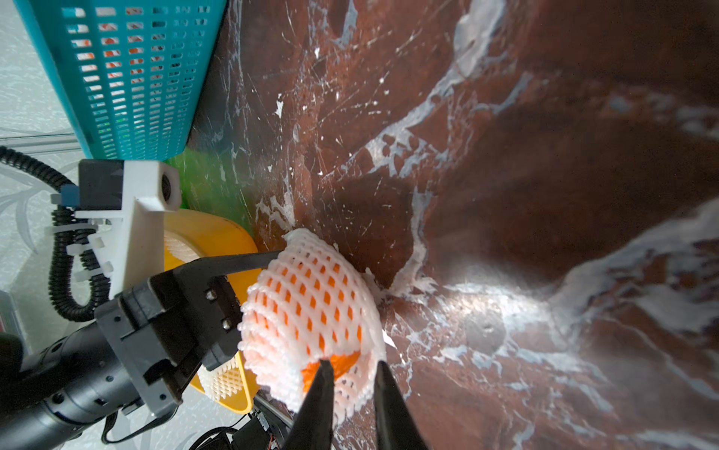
Prompt: Shift the hand to face the teal basket at pixel (123, 53): how much over and up or down?
Options: right: 15.1 cm, down: 10.8 cm | left: 15.1 cm, up: 10.8 cm | right: 15.1 cm, up: 10.8 cm | left: 15.1 cm, down: 10.8 cm
Response: left: 15.1 cm, up: 10.8 cm

Prompt: Is the separation between the yellow tray at pixel (208, 233) and the tool tip below 10 cm?
Options: Yes | No
Response: No

Prompt: How far should the end effector advance along its axis to be level with the teal basket at pixel (123, 53)?
Options: 20.6 cm | 13.1 cm | 8.3 cm
Response: 13.1 cm

